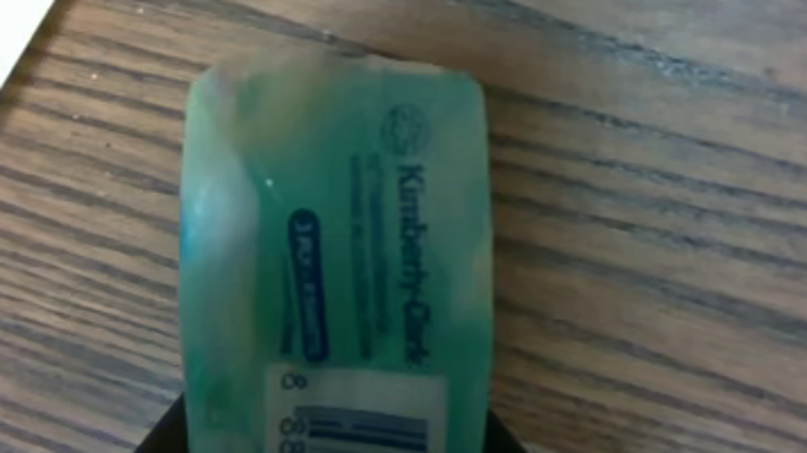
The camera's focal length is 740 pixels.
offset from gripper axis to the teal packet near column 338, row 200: left 0.0 inches, up 1.6 inches
